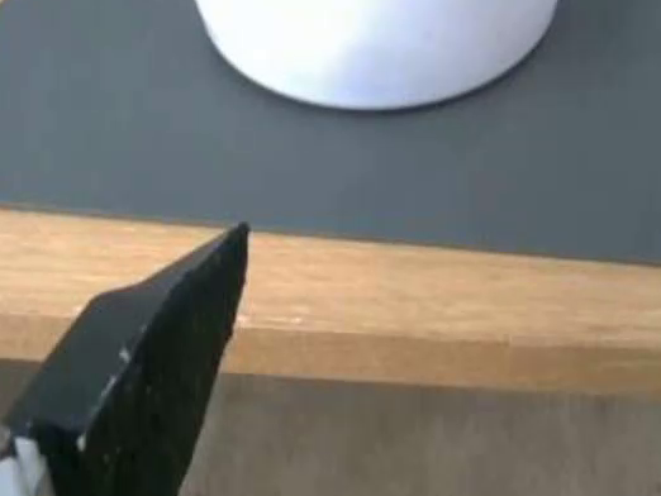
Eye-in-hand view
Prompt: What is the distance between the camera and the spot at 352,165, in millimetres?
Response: about 267 mm

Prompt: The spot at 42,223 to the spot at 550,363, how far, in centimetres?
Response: about 20 cm

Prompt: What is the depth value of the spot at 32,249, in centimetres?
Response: about 26 cm

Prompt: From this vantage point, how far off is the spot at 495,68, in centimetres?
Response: about 28 cm

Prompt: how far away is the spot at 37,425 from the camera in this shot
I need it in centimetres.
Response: about 8 cm

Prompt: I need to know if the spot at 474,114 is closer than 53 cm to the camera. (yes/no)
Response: yes

